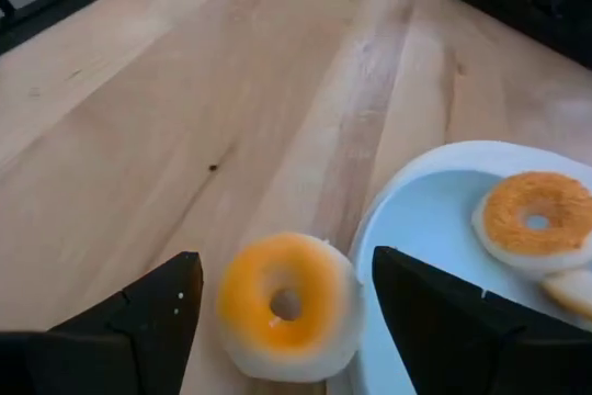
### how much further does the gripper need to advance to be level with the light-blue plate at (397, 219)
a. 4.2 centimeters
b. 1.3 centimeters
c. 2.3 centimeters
a

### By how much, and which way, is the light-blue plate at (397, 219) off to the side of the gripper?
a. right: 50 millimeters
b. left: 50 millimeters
a

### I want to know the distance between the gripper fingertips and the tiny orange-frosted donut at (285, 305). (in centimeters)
1.4 centimeters

